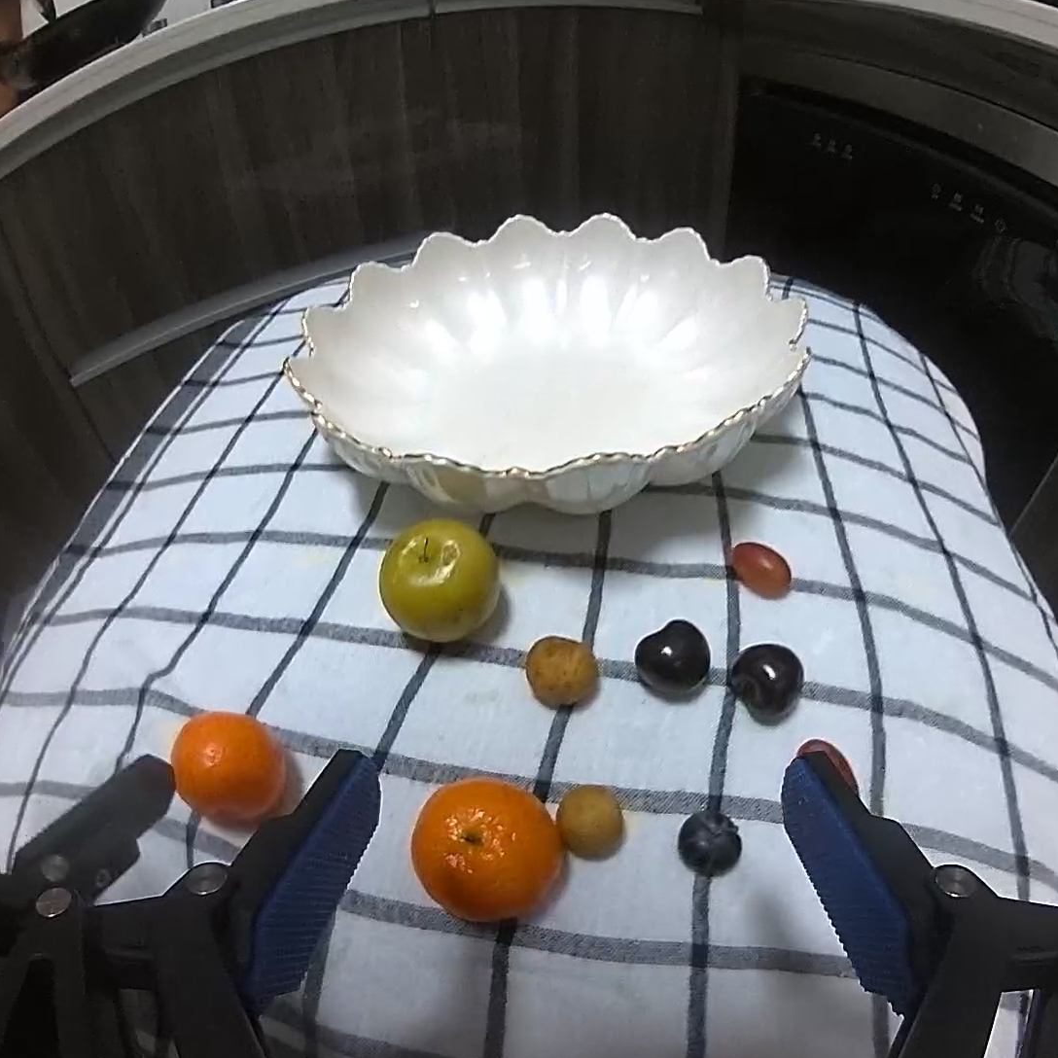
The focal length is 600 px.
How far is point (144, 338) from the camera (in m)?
0.60
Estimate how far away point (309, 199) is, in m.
0.57
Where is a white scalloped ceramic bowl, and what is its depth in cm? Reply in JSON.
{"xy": [569, 372], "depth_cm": 35.5}
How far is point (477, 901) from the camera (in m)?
0.15
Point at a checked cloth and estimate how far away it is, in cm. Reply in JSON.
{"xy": [666, 1022], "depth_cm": 15.0}
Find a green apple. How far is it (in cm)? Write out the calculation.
Position in the image: (439, 587)
Endpoints: (439, 518), (439, 642)
Size in pixels = 642 - 518 = 124 px
True size ≈ 4.7 cm
Distance = focal length * true size / size in pixels = 600 * 4.7 / 124 = 22.7 cm
